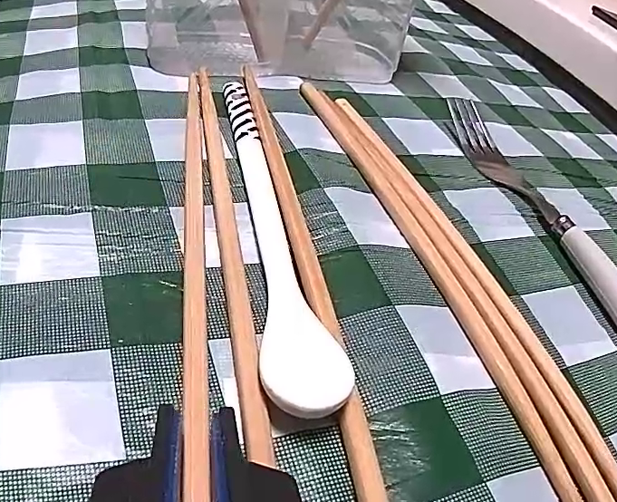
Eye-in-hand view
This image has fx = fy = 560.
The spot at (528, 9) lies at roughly 16 inches from the camera.
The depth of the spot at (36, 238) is 6 inches.
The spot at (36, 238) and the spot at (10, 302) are 1 inch apart.
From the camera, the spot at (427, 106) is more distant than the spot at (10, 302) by 6 inches.
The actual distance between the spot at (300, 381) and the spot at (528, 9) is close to 16 inches.
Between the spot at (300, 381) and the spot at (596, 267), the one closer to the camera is the spot at (300, 381).
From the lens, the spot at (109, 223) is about 7 inches away.
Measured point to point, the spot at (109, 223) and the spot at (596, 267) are 7 inches apart.
